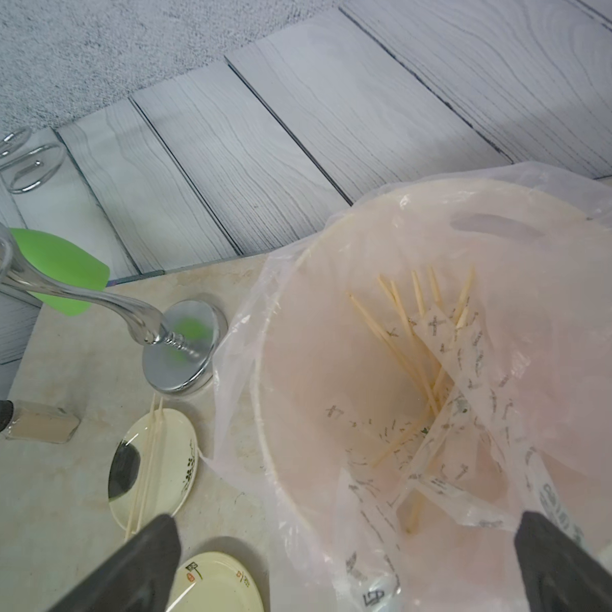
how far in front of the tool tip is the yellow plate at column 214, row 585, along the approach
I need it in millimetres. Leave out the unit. 170
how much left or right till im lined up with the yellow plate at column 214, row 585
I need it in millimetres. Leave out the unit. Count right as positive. -161
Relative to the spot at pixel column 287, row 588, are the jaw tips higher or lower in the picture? higher
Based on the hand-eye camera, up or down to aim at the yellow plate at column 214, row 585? down
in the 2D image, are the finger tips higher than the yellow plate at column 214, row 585 yes
